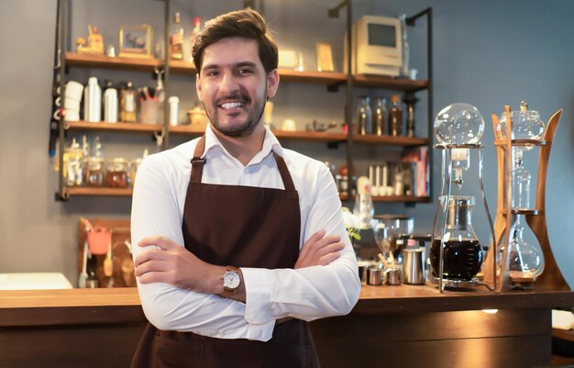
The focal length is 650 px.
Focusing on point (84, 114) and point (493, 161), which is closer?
point (84, 114)

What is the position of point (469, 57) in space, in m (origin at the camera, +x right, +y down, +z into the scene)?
(1.62, -1.12, 5.80)

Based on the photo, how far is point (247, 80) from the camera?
166 cm

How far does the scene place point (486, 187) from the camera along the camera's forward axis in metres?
5.78

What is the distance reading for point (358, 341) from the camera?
211 centimetres

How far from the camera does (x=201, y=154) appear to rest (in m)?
1.69

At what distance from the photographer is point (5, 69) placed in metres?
4.57

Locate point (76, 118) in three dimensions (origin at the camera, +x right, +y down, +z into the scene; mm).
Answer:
(-1441, -446, 4473)

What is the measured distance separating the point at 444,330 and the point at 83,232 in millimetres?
3100

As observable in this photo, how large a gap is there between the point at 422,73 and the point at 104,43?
8.71 ft

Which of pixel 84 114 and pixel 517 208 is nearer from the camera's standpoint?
pixel 517 208

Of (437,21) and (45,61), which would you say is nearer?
(45,61)

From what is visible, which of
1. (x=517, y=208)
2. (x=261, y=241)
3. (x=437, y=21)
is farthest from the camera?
(x=437, y=21)

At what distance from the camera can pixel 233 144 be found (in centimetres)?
174

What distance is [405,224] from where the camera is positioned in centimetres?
271

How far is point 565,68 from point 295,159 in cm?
513

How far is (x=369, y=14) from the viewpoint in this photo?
5438 mm

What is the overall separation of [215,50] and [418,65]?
13.9ft

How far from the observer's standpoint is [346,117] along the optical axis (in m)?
5.07

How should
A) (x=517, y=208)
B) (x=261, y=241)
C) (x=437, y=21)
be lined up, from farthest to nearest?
1. (x=437, y=21)
2. (x=517, y=208)
3. (x=261, y=241)

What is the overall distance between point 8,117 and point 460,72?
3.71 m

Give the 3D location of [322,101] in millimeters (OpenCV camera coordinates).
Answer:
(287, -670, 5305)

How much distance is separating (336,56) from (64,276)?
2.69 m
